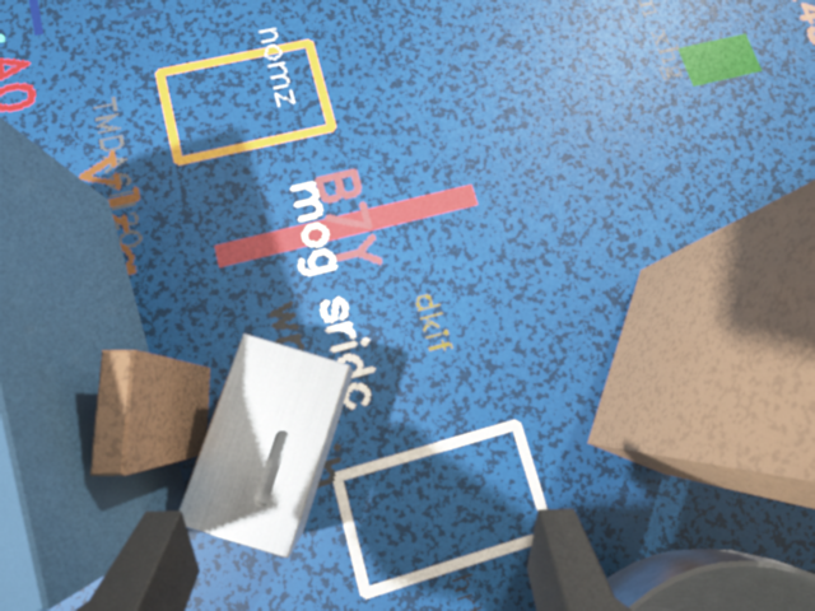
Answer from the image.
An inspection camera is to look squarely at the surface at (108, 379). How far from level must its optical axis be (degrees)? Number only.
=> 90
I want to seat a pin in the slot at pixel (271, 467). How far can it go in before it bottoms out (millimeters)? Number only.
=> 6
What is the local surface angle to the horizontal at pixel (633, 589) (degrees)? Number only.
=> 88
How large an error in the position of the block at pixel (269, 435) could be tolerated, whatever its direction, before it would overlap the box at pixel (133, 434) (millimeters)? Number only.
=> 7
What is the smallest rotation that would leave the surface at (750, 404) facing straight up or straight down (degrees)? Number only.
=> 90
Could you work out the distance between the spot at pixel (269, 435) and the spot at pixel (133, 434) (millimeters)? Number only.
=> 43
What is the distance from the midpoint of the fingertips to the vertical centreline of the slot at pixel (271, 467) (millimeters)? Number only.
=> 33
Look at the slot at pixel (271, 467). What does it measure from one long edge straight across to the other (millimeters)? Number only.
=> 5
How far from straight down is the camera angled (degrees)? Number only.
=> 12
